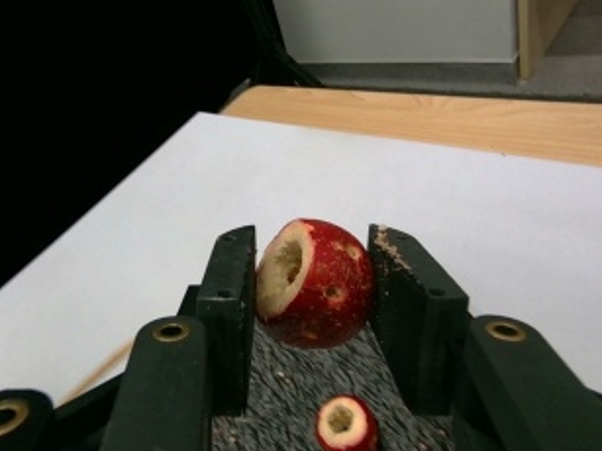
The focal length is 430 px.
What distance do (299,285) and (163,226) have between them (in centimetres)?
37.0

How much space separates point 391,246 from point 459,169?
270 mm

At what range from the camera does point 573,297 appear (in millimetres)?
242

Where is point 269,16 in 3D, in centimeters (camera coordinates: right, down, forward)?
(-9.6, -62.9, 126.9)

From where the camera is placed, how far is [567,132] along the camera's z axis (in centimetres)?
34.6

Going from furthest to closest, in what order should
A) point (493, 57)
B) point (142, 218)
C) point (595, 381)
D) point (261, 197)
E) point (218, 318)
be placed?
point (493, 57)
point (142, 218)
point (261, 197)
point (595, 381)
point (218, 318)

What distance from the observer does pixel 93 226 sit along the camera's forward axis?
480mm

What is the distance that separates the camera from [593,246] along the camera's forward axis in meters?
0.26

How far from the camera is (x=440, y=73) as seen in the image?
1.34m

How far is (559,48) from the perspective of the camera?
1.31 m

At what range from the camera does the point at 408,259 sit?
84 mm

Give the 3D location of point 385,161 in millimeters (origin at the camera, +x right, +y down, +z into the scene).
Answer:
(72, -55, 373)

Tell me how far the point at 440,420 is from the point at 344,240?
15.8 centimetres

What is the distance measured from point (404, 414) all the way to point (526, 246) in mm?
132

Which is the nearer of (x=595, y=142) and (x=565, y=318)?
(x=565, y=318)

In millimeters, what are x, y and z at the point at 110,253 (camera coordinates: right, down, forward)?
(-197, 29, 429)

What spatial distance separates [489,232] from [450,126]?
0.14 metres

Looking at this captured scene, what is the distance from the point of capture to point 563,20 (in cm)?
137.1

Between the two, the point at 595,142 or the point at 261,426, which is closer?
the point at 261,426

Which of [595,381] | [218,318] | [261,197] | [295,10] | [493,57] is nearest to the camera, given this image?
[218,318]

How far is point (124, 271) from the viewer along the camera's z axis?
0.40m

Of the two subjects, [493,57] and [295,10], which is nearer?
[493,57]

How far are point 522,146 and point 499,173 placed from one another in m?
0.05
